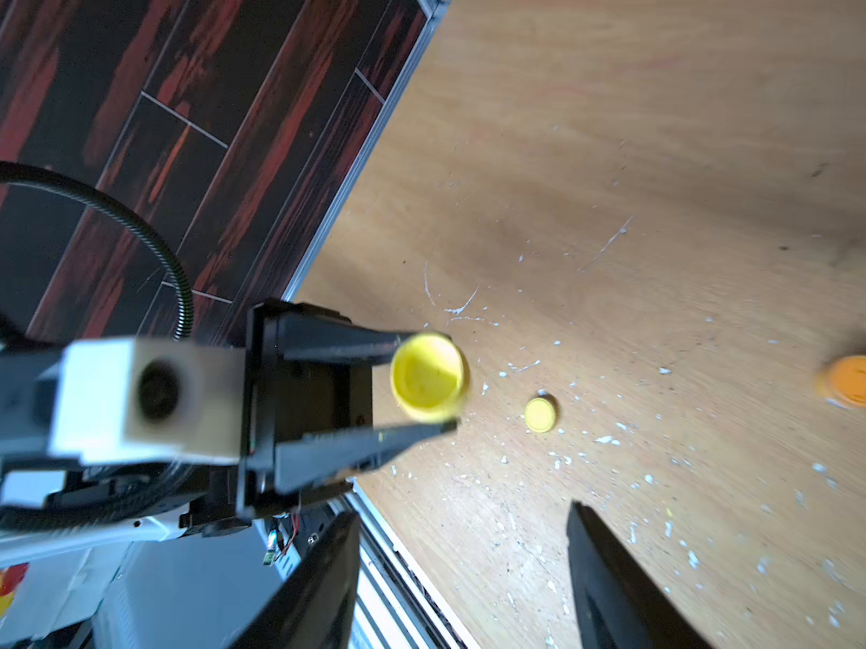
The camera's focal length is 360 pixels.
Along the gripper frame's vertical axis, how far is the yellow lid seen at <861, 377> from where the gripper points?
down: 5.3 centimetres
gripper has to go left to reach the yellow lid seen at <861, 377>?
no
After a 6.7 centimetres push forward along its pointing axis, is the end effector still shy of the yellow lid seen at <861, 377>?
yes
